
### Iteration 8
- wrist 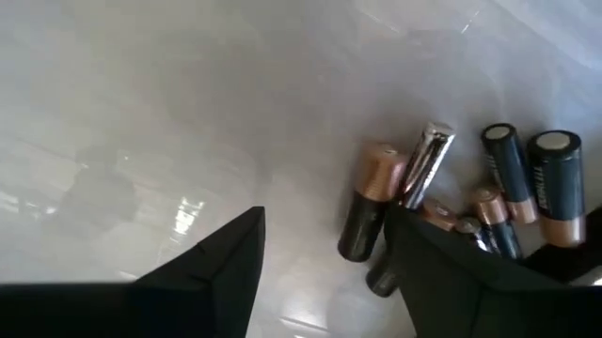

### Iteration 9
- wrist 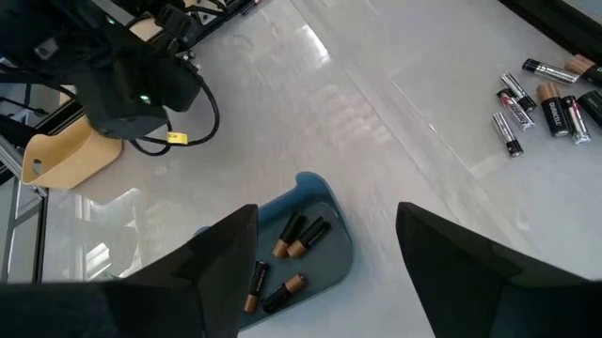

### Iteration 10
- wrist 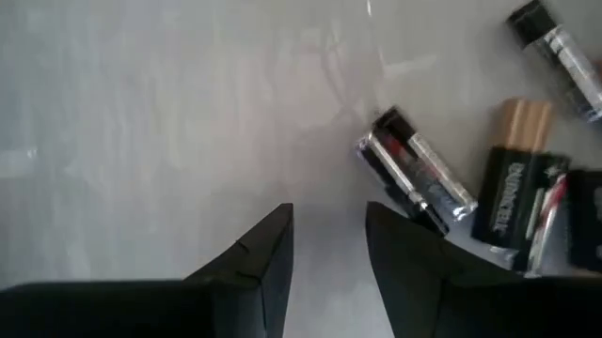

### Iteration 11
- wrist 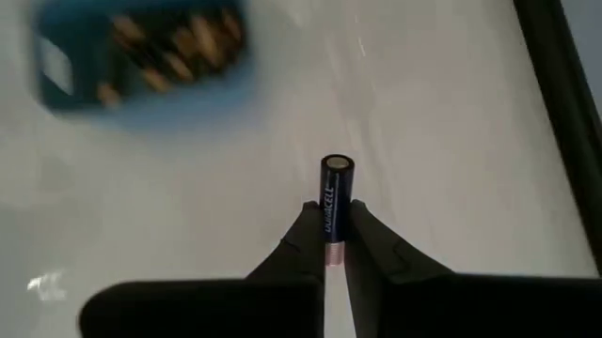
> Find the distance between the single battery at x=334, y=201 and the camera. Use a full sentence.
The single battery at x=334, y=201 is at a depth of 94mm.
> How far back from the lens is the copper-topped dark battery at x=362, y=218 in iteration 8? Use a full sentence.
The distance from the camera to the copper-topped dark battery at x=362, y=218 in iteration 8 comes out to 113mm.
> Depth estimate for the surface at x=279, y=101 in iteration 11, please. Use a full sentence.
Seen from the camera, the surface at x=279, y=101 in iteration 11 lies at a depth of 257mm.
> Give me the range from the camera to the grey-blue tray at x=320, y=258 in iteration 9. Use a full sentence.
From where the picture was taken, the grey-blue tray at x=320, y=258 in iteration 9 is about 301mm away.
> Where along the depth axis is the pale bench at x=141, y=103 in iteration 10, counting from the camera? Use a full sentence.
In camera coordinates, the pale bench at x=141, y=103 in iteration 10 has a depth of 117mm.
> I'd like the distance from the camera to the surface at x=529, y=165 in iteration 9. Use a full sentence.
The surface at x=529, y=165 in iteration 9 has a depth from the camera of 262mm.
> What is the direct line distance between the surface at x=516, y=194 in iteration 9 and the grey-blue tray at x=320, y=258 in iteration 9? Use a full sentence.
The actual distance between the surface at x=516, y=194 in iteration 9 and the grey-blue tray at x=320, y=258 in iteration 9 is close to 182mm.
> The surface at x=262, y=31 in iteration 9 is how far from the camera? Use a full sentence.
The surface at x=262, y=31 in iteration 9 is at a depth of 478mm.
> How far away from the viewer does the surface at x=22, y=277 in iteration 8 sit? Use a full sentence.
The camera sees the surface at x=22, y=277 in iteration 8 at a depth of 147mm.
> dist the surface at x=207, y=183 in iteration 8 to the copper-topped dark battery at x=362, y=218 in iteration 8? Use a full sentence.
The estimated distance from the copper-topped dark battery at x=362, y=218 in iteration 8 to the surface at x=207, y=183 in iteration 8 is 60mm.
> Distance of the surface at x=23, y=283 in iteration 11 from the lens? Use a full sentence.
The photo places the surface at x=23, y=283 in iteration 11 at a depth of 250mm.
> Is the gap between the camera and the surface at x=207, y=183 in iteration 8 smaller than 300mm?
yes
